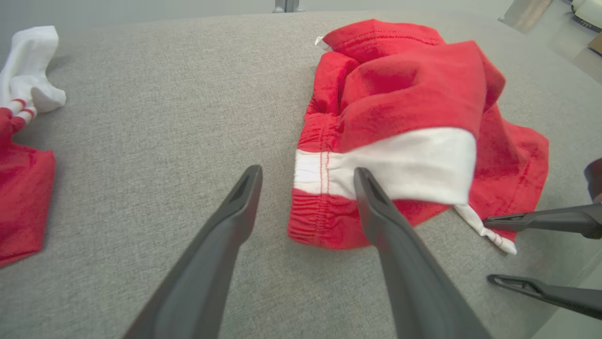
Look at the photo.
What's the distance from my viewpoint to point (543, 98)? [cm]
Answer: 30.5 centimetres
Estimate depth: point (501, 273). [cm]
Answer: 16.9 centimetres
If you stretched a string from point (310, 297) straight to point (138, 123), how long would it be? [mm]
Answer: 187 millimetres
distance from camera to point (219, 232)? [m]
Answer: 0.071 metres
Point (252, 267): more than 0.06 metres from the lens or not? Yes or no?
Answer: Yes
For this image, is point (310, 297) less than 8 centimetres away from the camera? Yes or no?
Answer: No
